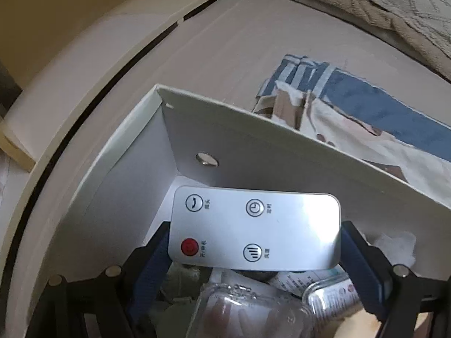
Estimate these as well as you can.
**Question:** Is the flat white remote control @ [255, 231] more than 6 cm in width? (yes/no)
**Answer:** No

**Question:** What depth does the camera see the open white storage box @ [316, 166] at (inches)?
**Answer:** 5.4 in

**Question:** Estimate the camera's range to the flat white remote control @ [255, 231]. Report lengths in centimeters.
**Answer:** 10.3 cm

